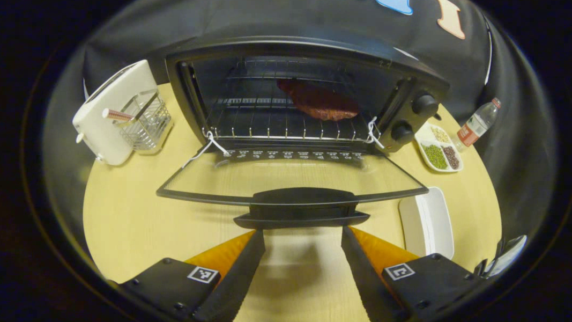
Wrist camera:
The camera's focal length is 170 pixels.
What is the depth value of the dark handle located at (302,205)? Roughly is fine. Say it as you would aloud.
one hundred twenty-three millimetres

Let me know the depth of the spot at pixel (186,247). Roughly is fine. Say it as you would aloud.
one hundred eighty-two millimetres

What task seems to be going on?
The gripper seems to be opening or closing the door of a toaster oven.

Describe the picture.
A wide-angle view shows a two-fingered gripper in front of an open toaster oven with a reddish-brown piece of food on its rack, on a light wooden table with a white appliance, a wire basket, a divided food tray, a bottle and a white container.

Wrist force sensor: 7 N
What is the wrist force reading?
The wrist force sensor reads 7 N.

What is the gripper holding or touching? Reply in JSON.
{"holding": null, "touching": "oven door handle"}

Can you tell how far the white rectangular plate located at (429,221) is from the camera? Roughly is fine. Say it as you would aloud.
one hundred ninety-six millimetres

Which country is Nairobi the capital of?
Kenya

